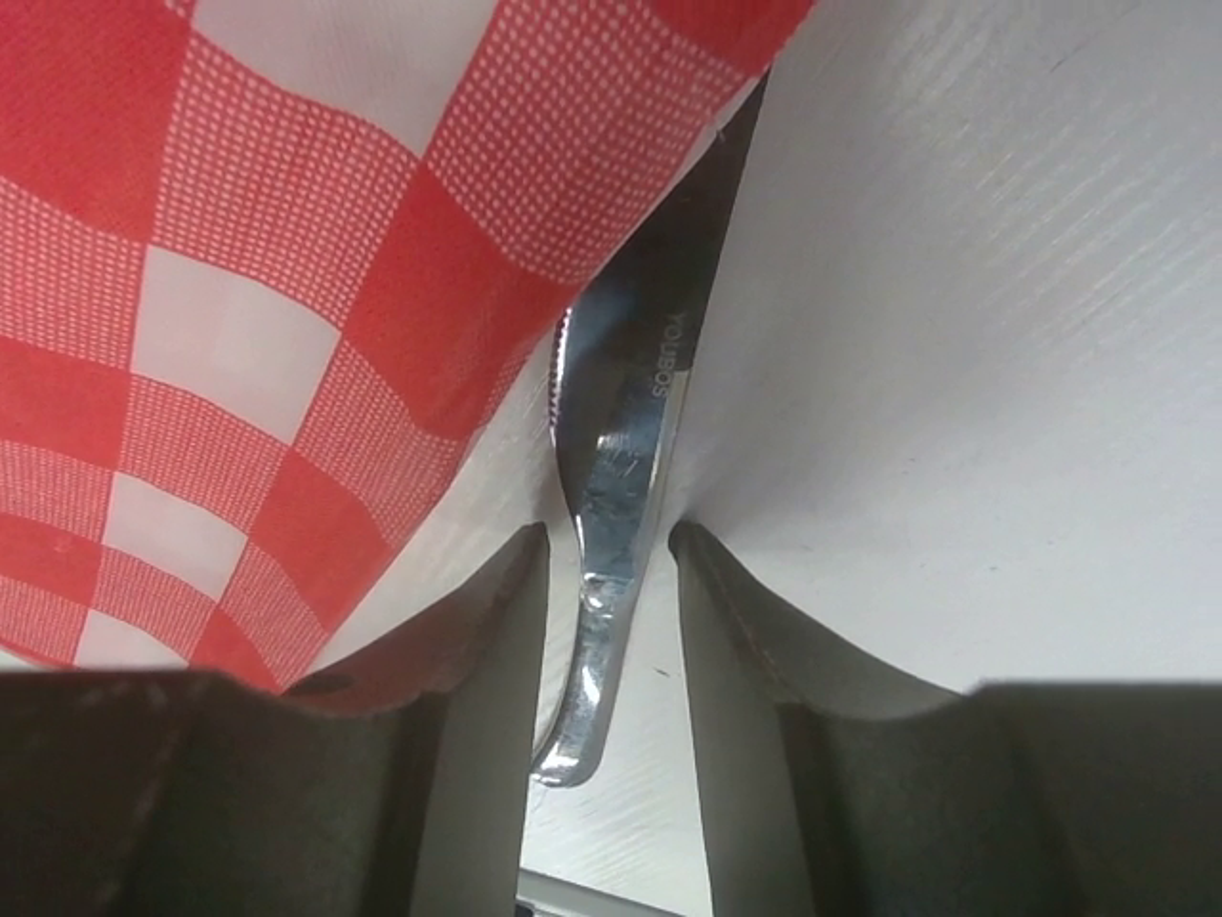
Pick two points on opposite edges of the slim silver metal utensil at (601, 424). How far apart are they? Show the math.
Actual size ≈ 2.2 cm
Edges: (550, 412), (672, 441)
Size in pixels = √((672 - 550)² + (441 - 412)²) = 125 px
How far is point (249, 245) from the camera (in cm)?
10.5
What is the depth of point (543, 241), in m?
0.096
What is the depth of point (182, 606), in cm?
18.0
